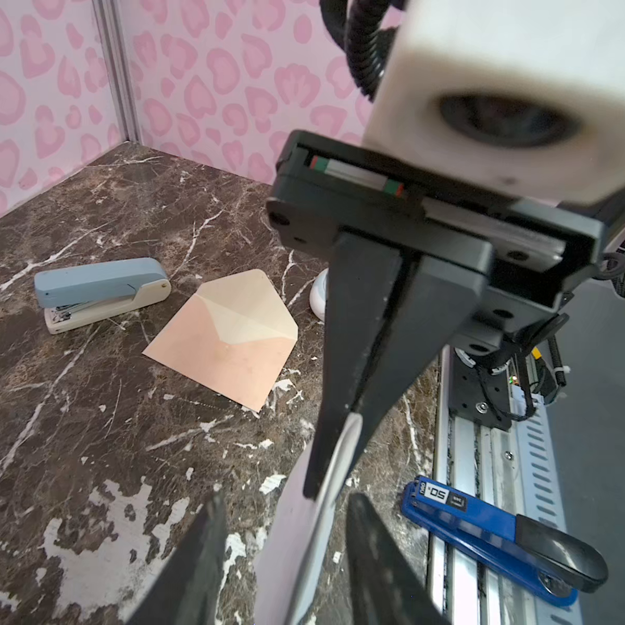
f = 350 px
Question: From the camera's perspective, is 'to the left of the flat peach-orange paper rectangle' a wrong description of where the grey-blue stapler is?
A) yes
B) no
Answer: B)

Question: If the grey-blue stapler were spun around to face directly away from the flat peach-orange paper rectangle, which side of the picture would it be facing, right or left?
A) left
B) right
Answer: A)

